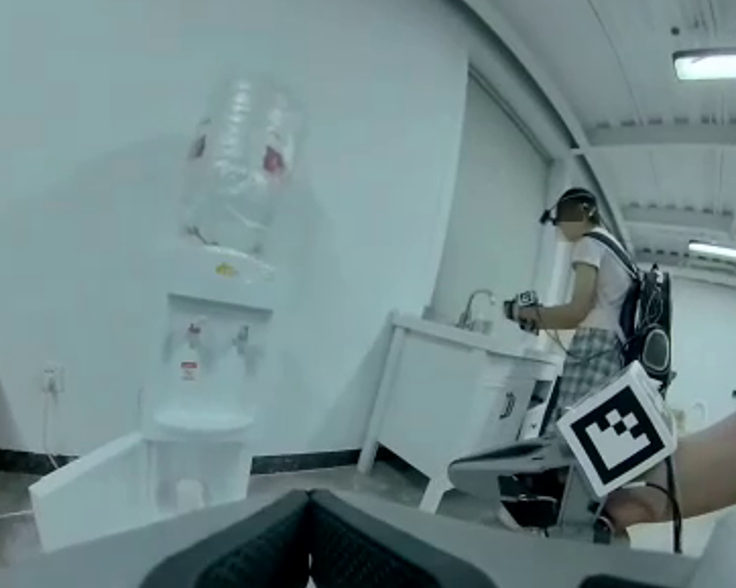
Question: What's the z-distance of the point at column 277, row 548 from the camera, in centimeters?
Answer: around 6.9 centimeters

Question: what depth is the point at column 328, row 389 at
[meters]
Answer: around 1.271 meters

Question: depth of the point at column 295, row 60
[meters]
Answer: around 1.059 meters

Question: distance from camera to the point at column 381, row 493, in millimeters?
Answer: around 1238 millimeters

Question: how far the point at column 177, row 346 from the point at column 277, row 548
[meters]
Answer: around 0.657 meters

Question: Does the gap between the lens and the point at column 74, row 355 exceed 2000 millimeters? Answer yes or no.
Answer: no

